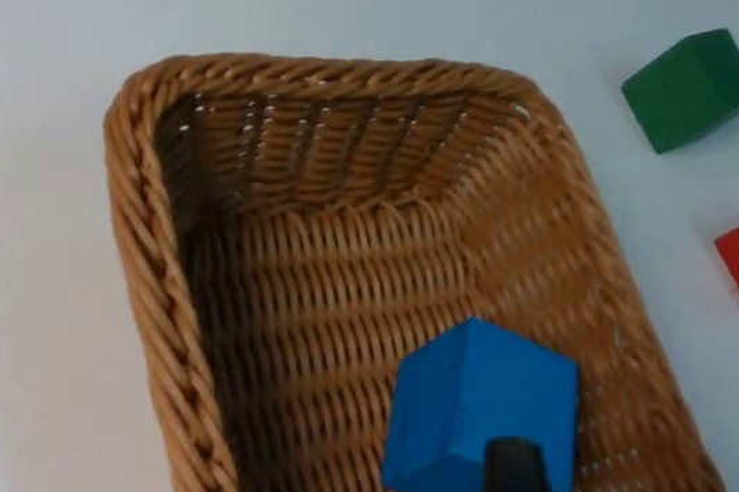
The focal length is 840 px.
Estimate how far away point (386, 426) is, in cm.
33.0
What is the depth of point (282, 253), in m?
0.34
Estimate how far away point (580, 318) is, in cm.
34.1
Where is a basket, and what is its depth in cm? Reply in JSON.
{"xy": [153, 253], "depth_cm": 24.4}
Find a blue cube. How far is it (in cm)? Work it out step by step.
Location: (480, 415)
Opposite edges: (392, 405), (574, 434)
Size in the image = √((574 - 392)² + (434 - 405)²) = 184 px
Real size ≈ 7.0 cm
Distance = focal length · real size / size in the image = 840 · 7.0 / 184 = 32.0 cm
